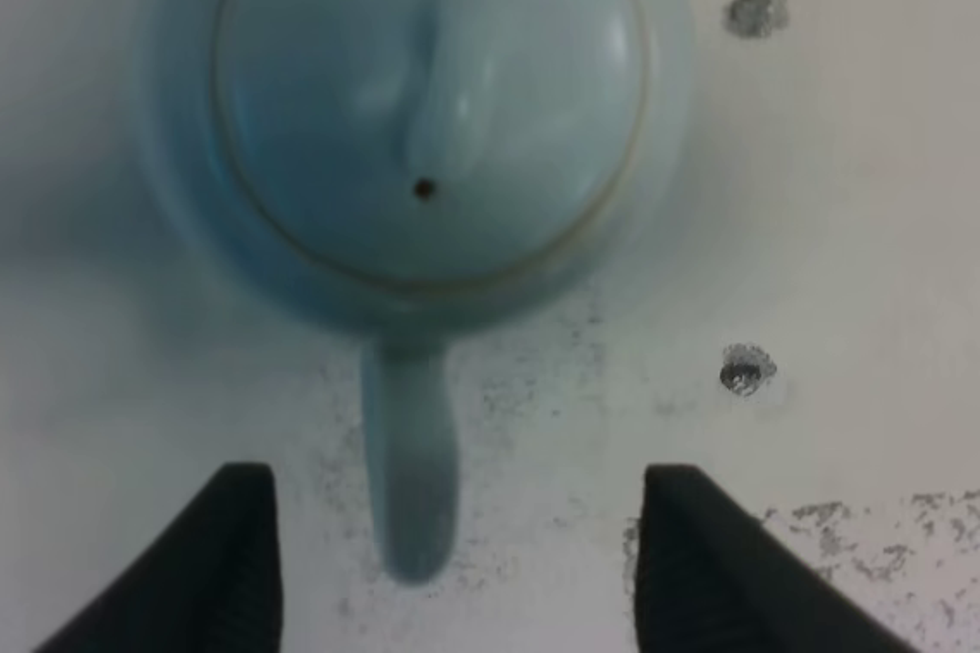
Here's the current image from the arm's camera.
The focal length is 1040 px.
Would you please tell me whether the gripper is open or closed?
The gripper is open.
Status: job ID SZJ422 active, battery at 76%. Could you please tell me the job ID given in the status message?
The job ID is SZJ422.
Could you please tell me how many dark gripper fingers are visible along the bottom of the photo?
Two fingers
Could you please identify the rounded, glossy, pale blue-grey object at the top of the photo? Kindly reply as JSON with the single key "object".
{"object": "teapot"}
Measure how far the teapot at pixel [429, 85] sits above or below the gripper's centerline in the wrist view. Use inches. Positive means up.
2.0
